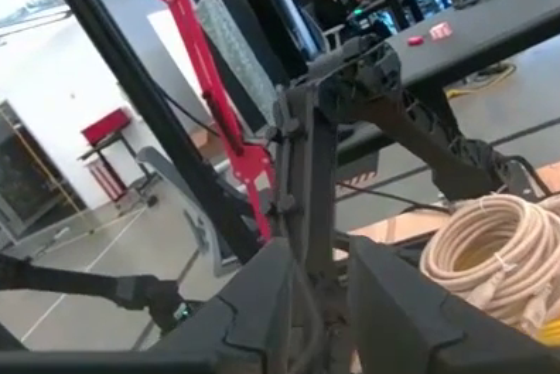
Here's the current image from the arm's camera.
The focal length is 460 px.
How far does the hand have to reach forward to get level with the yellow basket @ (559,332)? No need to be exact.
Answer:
25 centimeters
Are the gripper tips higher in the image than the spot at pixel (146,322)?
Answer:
yes
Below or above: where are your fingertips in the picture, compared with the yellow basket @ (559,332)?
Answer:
above
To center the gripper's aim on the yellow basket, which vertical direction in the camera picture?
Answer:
down
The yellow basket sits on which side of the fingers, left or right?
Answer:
right
